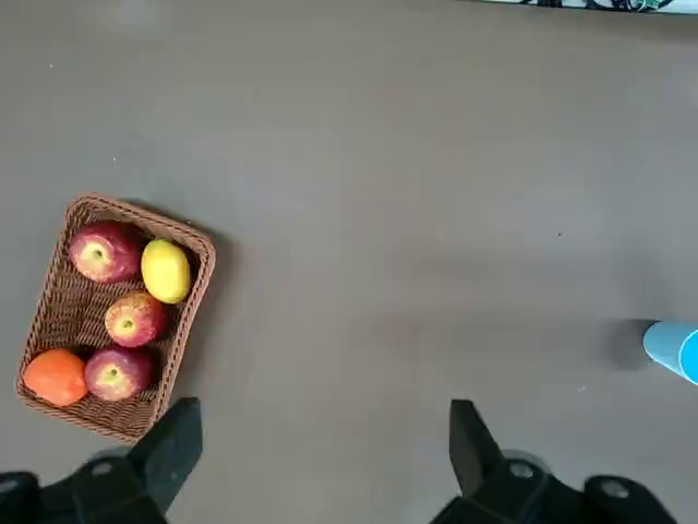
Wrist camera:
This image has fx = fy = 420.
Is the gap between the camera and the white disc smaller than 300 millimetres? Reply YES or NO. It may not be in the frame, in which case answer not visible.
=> not visible
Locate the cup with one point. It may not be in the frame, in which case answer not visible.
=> (675, 346)
